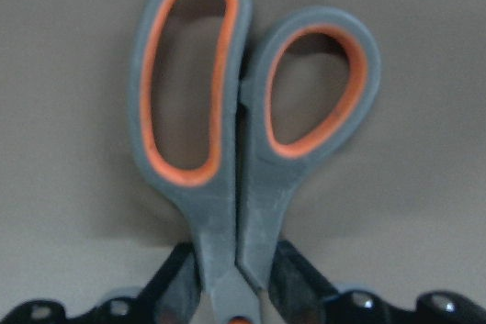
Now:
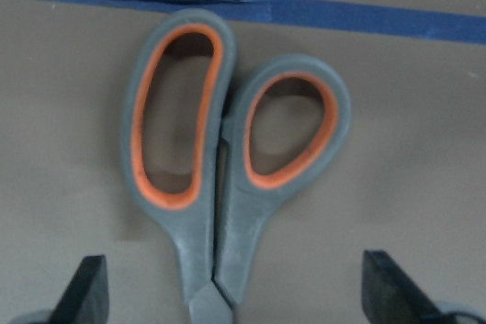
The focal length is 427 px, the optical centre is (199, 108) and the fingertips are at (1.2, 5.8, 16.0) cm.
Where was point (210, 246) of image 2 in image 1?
[232, 224]
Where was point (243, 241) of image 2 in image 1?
[268, 218]
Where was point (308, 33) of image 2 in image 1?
out of view
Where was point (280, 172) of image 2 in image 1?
[305, 138]
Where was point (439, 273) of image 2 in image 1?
out of view
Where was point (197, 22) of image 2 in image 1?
out of view
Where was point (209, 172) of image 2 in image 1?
[229, 141]
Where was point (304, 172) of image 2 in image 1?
[331, 136]
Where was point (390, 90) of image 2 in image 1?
[427, 36]
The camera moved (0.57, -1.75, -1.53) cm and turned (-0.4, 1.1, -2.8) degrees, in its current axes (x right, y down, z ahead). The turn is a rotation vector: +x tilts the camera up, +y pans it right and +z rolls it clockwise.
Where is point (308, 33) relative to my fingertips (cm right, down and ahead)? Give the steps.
Match in image 1: out of view, so can't triangulate
Depth ≈ 15.3 cm
Right of the camera = (x − centre x) × depth / focal length = (308 − 199) × 15.3 / 427 = 3.9 cm
Down from the camera = (y − centre y) × depth / focal length = (33 − 108) × 15.3 / 427 = -2.7 cm
From the fingertips = (right, down, depth) − fingertips = (3.9, -2.7, 15.3) − (1.2, 5.8, 16.0) = (2.7, -8.5, -0.7) cm
Is that point where the fingertips would close? no
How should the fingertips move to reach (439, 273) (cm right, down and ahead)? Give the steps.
Match in image 1: out of view, so can't triangulate
Depth ≈ 16.9 cm
Right of the camera = (x − centre x) × depth / focal length = (439 − 199) × 16.9 / 427 = 9.5 cm
Down from the camera = (y − centre y) × depth / focal length = (273 − 108) × 16.9 / 427 = 6.5 cm
From the fingertips = (right, down, depth) − fingertips = (9.5, 6.5, 16.9) − (1.2, 5.8, 16.0) = (8.3, 0.7, 0.9) cm
Is that point where the fingertips would close? no
